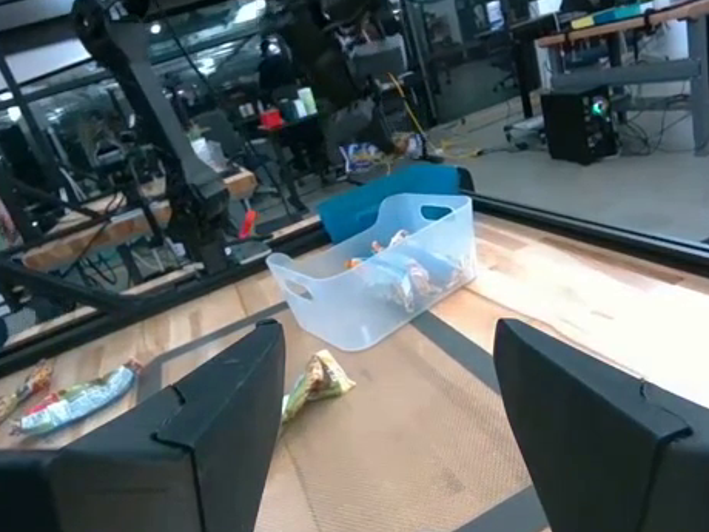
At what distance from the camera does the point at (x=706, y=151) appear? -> 2.92 m
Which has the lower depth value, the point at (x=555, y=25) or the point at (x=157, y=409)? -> The point at (x=157, y=409)
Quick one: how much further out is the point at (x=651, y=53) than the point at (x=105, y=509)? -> 2.98 m
